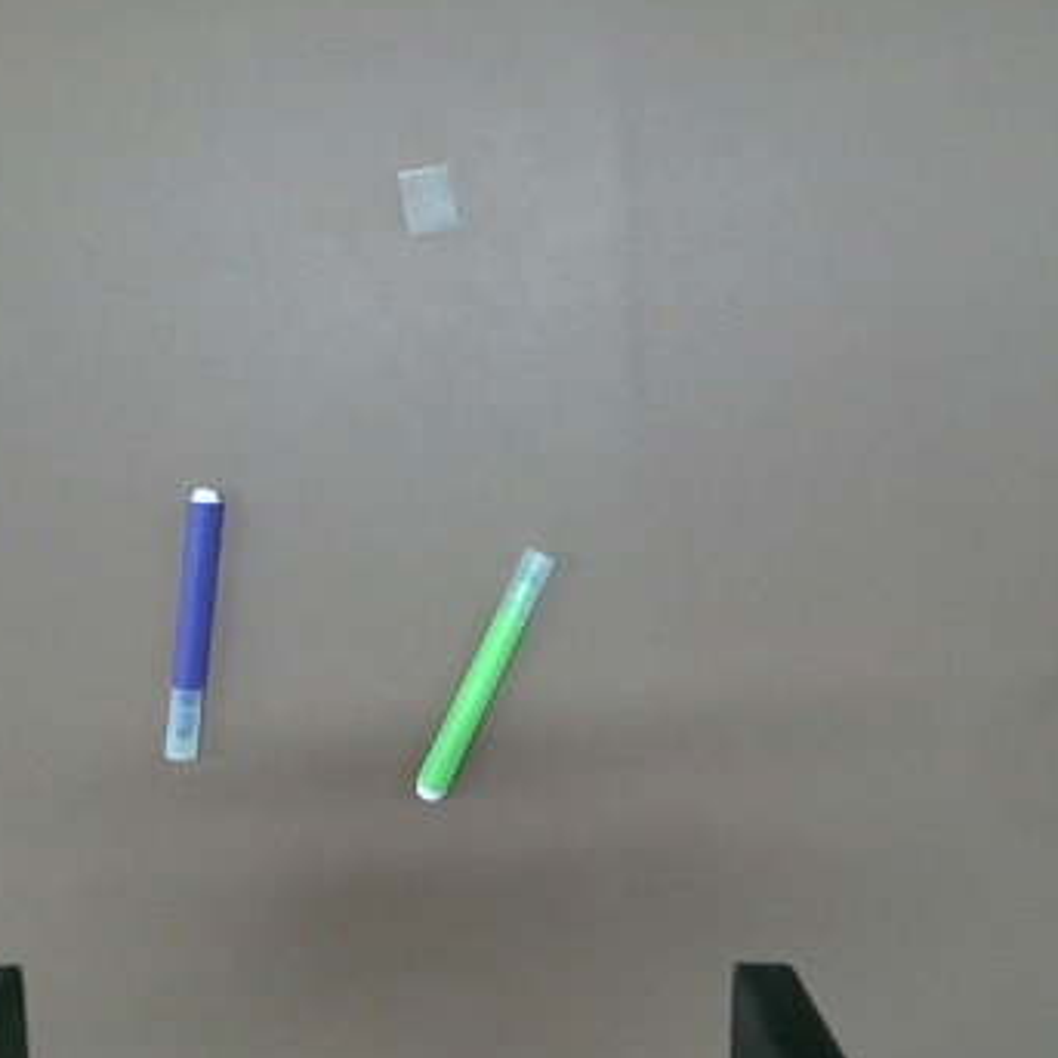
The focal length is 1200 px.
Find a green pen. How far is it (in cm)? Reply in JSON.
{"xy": [485, 680], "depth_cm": 57.5}
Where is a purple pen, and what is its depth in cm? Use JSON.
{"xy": [195, 627], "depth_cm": 57.7}
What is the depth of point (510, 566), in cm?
58.0
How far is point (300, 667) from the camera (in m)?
0.585
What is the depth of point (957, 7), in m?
0.556
